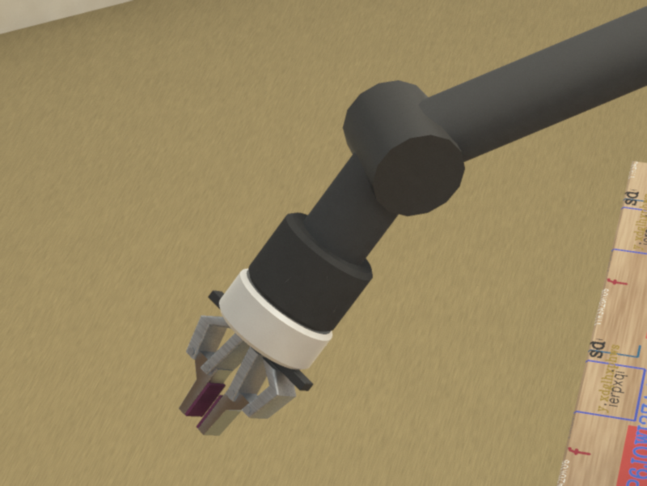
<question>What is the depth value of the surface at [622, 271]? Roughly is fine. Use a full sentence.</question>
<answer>In this image, the depth of the surface at [622, 271] is roughly 1.7 metres.</answer>
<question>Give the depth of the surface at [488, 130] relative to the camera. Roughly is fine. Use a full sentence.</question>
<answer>The camera's distance to the surface at [488, 130] comes out to 1.2 metres.</answer>
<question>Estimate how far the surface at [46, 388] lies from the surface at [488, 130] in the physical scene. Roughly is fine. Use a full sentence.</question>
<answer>The surface at [488, 130] and the surface at [46, 388] sit about 1.7 metres from each other.</answer>
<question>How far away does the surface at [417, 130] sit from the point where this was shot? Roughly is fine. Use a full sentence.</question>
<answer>The surface at [417, 130] appears at a camera distance of 1.1 metres.</answer>
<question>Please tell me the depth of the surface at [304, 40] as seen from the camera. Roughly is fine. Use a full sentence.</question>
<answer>The camera is separated from the surface at [304, 40] by 3.5 metres.</answer>
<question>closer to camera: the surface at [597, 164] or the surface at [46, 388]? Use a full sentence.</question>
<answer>Comparing the surface at [597, 164] with the surface at [46, 388], the nearer to the camera is the surface at [46, 388].</answer>
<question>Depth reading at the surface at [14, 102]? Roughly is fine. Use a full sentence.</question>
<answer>The surface at [14, 102] lies at roughly 3.4 metres from the camera.</answer>
